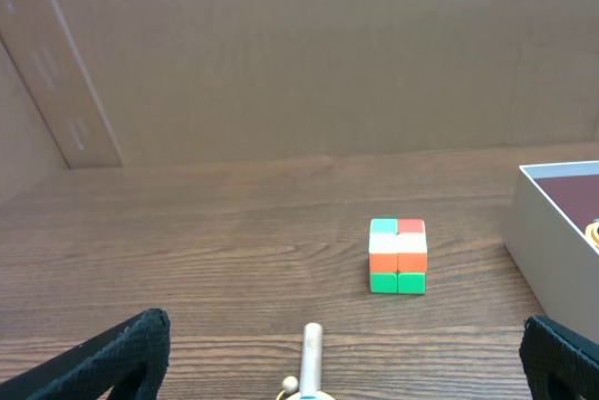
<question>Determine if the end effector, advanced 15 inches along its pointing direction, would still be short of the colour cube. Reply YES or NO.</question>
<answer>NO</answer>
<question>The colour cube, left of the hand or right of it?</question>
<answer>right</answer>
